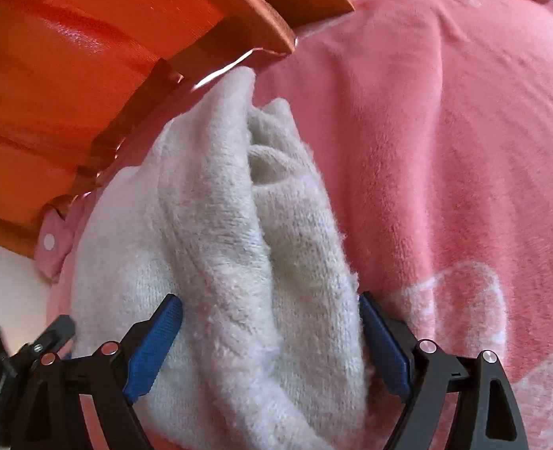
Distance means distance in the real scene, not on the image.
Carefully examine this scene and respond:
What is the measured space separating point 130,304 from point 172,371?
0.041 m

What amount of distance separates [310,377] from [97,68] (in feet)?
1.615

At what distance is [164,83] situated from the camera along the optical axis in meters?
0.361

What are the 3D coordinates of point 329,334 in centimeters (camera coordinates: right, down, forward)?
(1.9, 3.7, 7.6)

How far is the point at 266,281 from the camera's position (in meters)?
0.088

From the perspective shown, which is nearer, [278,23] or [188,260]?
[188,260]

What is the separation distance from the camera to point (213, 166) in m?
0.097

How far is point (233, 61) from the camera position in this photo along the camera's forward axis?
31.8 cm

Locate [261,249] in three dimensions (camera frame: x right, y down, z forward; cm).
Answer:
(-0.6, 0.9, 8.9)

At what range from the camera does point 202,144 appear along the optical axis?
10.8cm

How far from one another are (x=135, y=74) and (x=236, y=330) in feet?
1.483

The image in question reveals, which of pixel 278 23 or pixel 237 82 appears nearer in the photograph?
pixel 237 82

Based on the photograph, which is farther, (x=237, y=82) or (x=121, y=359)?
(x=237, y=82)

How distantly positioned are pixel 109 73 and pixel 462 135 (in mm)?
486

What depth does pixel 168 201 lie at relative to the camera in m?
0.111

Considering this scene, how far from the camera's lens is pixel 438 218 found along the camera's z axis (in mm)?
102

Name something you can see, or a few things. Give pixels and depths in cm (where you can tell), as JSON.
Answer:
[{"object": "white garment", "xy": [252, 244], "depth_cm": 8.9}, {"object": "pink fleece blanket", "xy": [446, 133], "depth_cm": 11.5}, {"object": "white snap", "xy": [50, 240]}]

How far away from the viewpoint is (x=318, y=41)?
0.717 ft
